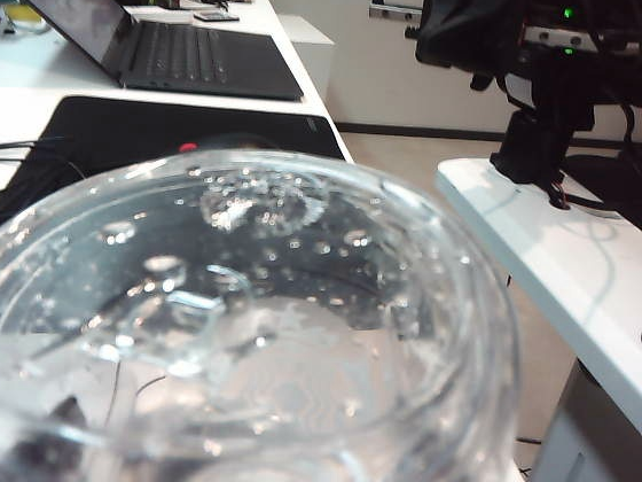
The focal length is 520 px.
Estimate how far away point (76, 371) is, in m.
0.231
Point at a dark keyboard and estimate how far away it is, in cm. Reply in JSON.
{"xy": [187, 52], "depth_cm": 71.7}
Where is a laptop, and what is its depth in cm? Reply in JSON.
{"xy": [143, 54], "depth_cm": 68.1}
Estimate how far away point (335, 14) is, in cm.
212.9
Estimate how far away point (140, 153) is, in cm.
45.6
